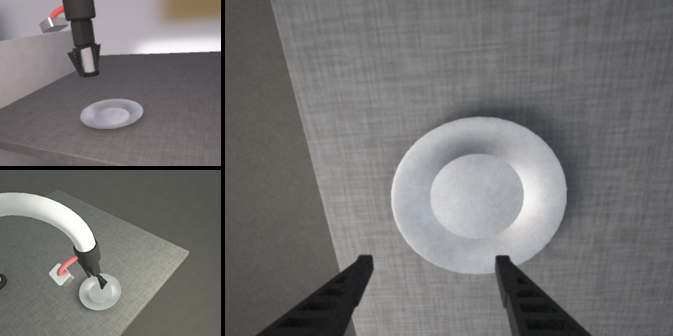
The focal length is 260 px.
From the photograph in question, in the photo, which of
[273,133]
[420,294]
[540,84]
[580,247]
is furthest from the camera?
[273,133]

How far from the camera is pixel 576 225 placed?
0.888 ft

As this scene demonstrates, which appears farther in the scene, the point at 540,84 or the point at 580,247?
the point at 580,247

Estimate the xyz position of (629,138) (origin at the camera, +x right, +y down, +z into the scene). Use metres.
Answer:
(0.169, -0.028, 0.238)

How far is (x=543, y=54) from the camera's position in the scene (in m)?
0.217

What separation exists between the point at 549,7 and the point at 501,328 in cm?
35.2

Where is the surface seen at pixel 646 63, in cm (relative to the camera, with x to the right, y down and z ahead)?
(16.8, -8.9, 21.7)

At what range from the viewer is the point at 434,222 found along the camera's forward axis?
267mm

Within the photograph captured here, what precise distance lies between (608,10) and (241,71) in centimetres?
110.2

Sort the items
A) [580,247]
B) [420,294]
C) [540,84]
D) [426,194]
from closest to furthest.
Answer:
[540,84]
[426,194]
[580,247]
[420,294]

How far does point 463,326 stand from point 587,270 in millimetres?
165

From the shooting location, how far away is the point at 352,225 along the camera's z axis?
0.912ft

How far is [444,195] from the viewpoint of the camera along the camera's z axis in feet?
0.848

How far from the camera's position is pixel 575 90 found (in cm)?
22.6

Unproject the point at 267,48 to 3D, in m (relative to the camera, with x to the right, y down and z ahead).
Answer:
(-0.606, -0.401, 0.855)

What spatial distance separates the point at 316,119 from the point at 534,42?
0.207 m

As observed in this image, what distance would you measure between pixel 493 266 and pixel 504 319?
3.84 inches

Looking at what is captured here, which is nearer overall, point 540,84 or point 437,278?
point 540,84

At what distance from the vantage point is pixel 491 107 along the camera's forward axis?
232 millimetres

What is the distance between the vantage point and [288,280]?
118.3cm

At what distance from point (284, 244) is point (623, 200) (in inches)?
50.31

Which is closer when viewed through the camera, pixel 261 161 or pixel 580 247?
pixel 580 247

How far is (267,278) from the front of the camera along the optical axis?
1.183m
